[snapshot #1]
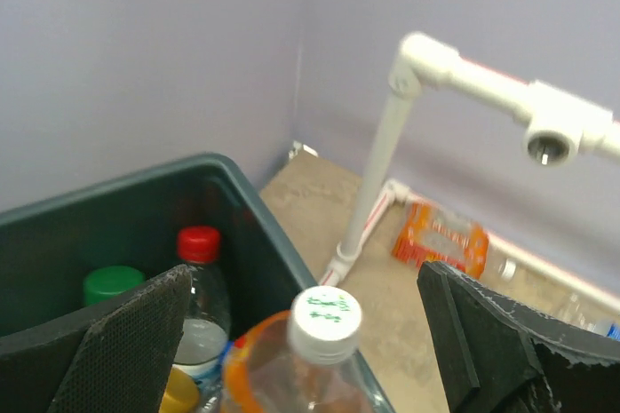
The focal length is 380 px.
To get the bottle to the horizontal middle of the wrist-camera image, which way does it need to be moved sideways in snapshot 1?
right
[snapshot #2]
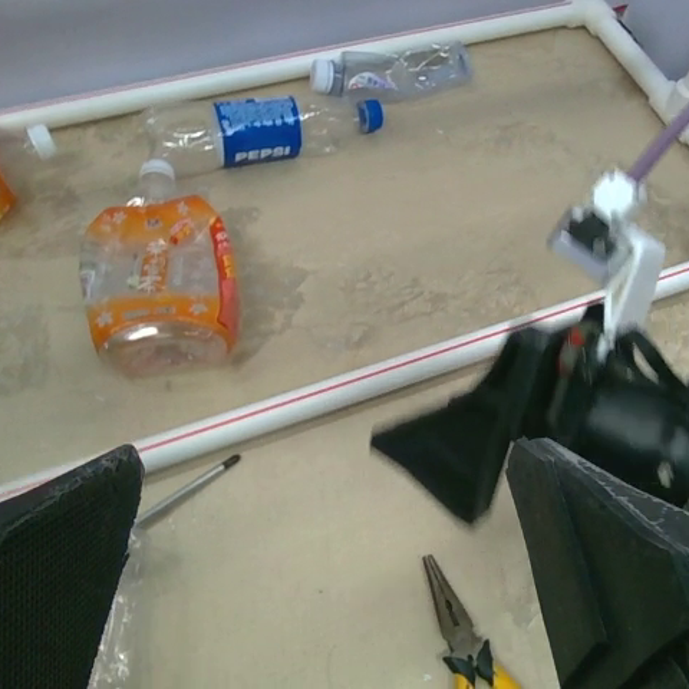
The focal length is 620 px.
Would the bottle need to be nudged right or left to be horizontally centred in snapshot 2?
right
